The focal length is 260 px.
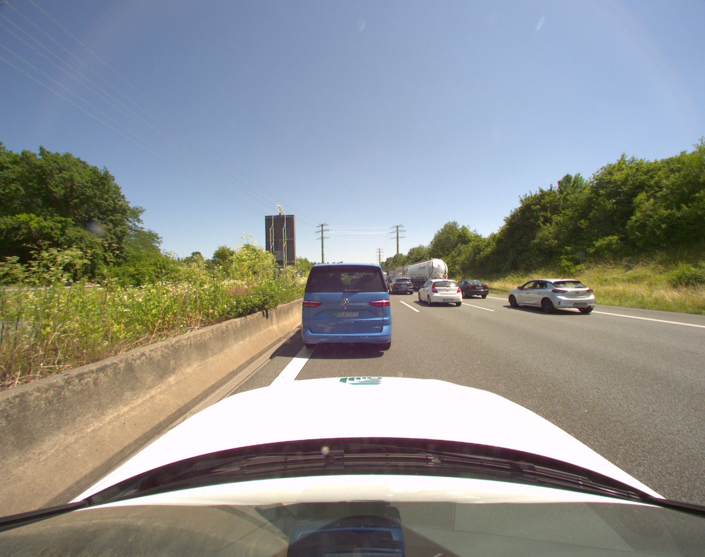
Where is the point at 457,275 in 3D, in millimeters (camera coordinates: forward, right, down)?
(54673, 20645, -294)

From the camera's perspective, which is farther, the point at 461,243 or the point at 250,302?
the point at 461,243

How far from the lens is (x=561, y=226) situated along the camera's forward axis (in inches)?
1145

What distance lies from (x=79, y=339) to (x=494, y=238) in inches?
1932

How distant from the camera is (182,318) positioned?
4.09 metres

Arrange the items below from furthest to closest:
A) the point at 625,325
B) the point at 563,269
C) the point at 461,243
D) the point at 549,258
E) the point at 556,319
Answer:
the point at 461,243 > the point at 549,258 > the point at 563,269 > the point at 556,319 > the point at 625,325

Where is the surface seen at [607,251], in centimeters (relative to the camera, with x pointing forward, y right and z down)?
(2217, 2101, -210)

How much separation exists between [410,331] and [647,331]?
246 inches

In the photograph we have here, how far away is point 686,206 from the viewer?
17.7m

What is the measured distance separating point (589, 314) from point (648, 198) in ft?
67.4

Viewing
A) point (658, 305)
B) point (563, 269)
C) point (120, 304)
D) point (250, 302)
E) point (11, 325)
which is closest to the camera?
point (11, 325)

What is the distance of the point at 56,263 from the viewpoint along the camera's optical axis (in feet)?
8.81

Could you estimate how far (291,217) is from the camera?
11151 millimetres

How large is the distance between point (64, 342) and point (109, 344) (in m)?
0.33

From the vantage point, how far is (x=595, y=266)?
73.2ft

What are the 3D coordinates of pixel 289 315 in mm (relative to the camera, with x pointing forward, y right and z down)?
(8240, -2111, 1194)

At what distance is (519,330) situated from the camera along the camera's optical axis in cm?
753

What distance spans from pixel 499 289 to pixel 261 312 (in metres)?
25.4

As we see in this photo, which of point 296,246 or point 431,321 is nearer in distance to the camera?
point 431,321

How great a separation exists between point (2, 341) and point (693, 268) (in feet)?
82.3

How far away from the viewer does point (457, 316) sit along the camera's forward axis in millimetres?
10316

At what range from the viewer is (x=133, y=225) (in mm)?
56651

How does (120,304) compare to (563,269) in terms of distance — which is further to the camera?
(563,269)
